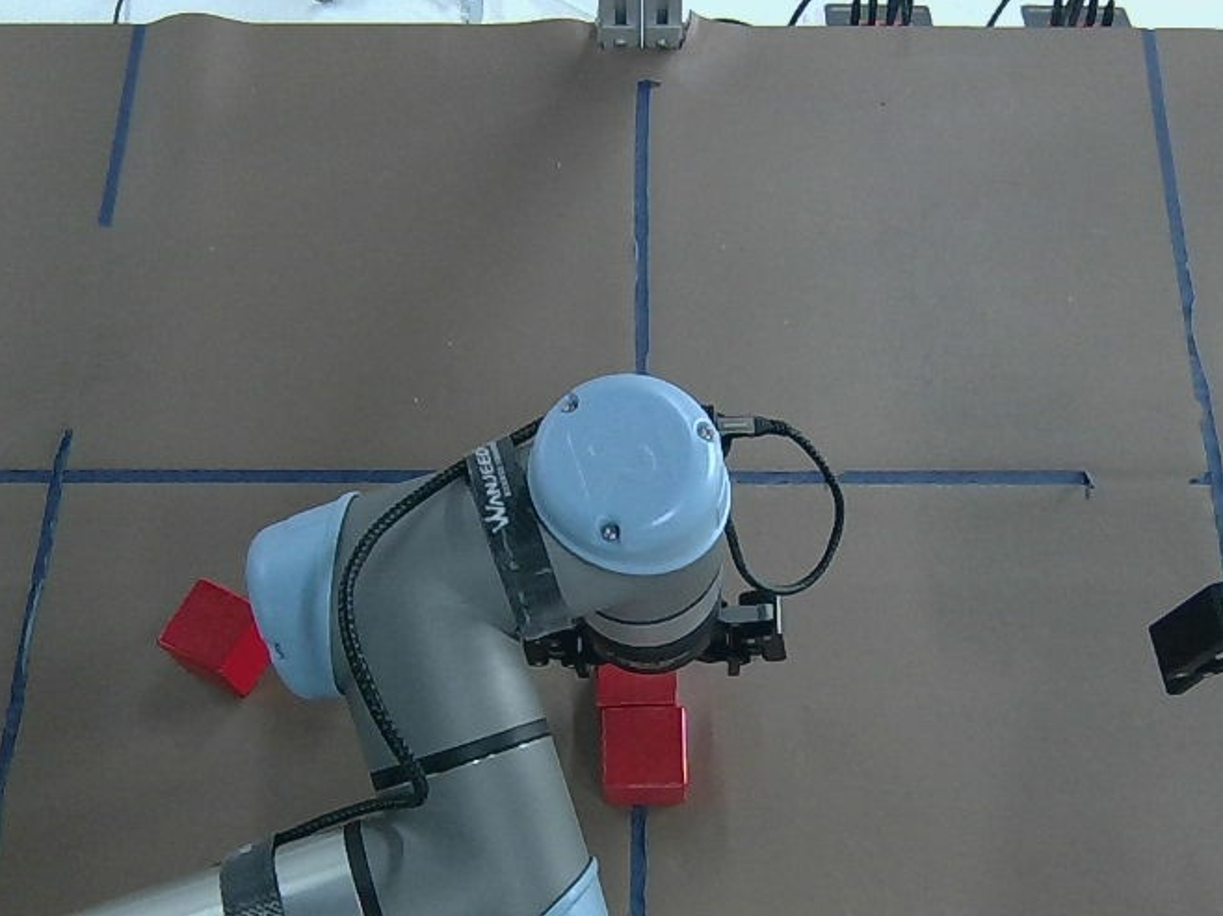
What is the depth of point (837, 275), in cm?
96.1
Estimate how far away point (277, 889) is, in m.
0.49
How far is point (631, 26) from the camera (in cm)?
101.1
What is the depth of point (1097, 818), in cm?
81.9
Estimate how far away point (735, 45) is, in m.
1.03
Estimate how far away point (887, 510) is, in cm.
89.3
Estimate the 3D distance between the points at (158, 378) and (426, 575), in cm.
52.3
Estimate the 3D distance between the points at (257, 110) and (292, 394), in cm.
25.7
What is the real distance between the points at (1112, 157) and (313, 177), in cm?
60.9
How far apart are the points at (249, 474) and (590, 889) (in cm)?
50.0
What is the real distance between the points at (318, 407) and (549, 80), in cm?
33.0
